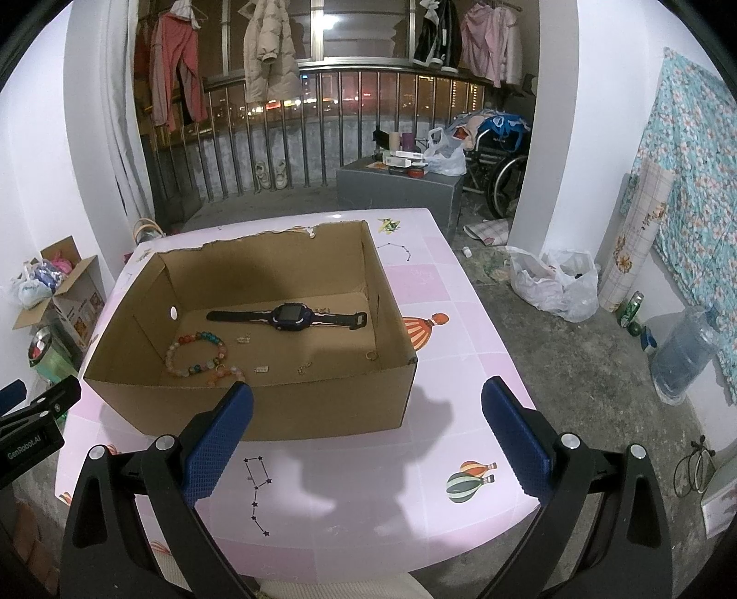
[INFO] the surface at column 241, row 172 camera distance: 200.2 cm
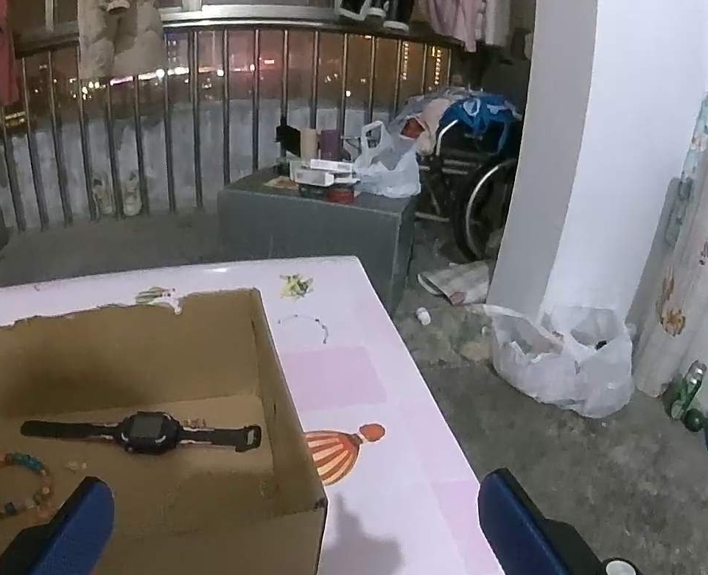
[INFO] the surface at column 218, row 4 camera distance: 196.8 cm
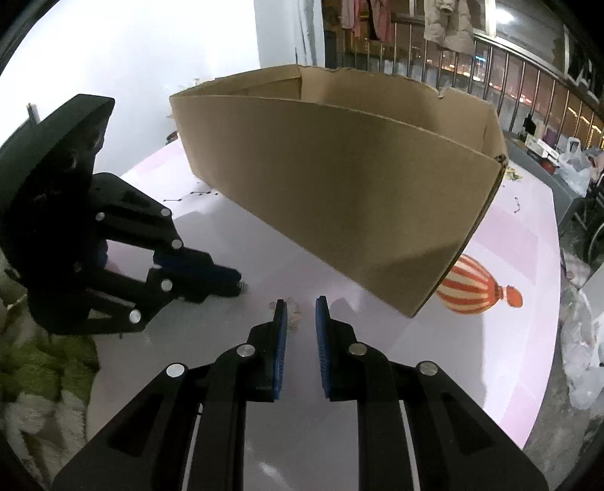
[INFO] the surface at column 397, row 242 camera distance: 10.4 cm
